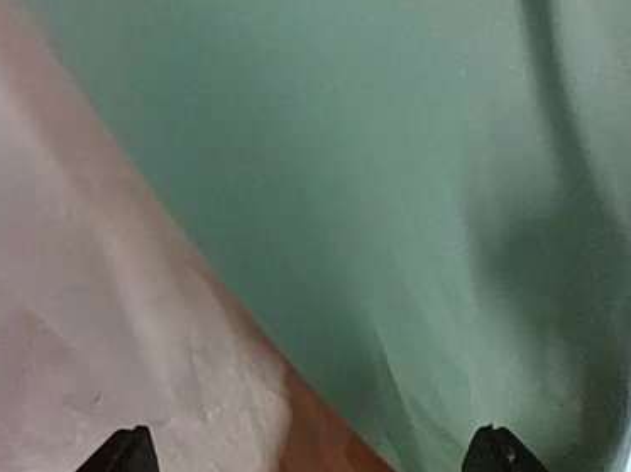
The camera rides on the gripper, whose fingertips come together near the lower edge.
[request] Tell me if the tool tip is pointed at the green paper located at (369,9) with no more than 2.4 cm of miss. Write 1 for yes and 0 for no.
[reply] 0
